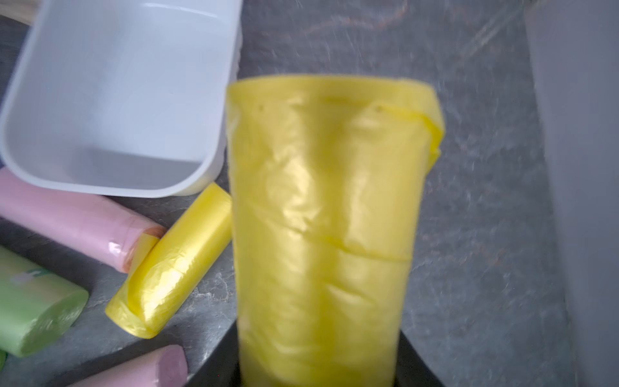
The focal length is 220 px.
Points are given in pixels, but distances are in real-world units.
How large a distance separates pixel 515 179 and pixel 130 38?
53.0 centimetres

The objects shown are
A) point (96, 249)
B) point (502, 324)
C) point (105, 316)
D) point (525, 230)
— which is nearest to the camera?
point (96, 249)

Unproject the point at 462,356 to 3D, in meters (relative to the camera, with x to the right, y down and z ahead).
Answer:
(0.176, 0.181, 0.251)

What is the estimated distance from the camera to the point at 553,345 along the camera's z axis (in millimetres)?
271

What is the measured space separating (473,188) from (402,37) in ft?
0.751

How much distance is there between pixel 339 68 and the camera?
29.7 cm

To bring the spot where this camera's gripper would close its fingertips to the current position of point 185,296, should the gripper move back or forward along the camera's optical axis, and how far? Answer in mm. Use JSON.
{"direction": "forward", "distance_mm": 96}

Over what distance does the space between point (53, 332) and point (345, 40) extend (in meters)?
0.429

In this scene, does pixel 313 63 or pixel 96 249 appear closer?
pixel 96 249

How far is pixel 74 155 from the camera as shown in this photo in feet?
0.736

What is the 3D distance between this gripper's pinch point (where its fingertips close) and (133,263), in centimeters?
16.4

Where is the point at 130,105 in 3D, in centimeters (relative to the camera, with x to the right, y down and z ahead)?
(-20.1, -8.7, 24.2)

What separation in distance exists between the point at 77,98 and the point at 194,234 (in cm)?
20.7

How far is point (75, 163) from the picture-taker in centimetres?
22.2

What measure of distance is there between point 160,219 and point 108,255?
0.188 ft

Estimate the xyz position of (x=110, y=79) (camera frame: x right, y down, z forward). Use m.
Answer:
(-0.225, -0.115, 0.244)

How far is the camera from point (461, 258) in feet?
0.897

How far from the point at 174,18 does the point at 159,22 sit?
0.018m

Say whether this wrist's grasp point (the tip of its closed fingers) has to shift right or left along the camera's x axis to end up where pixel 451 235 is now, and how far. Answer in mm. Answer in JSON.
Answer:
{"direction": "right", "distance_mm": 180}

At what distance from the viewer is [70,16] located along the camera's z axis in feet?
0.800

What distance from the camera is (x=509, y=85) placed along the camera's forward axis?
34.1cm

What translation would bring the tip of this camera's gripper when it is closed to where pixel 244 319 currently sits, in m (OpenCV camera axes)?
(-0.019, -0.016, -0.033)

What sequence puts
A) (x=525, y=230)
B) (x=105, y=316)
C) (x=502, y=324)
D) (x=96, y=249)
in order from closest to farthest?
1. (x=96, y=249)
2. (x=105, y=316)
3. (x=502, y=324)
4. (x=525, y=230)

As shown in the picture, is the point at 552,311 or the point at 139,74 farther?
the point at 552,311

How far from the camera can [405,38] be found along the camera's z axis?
32.6 cm

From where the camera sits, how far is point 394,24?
328 mm
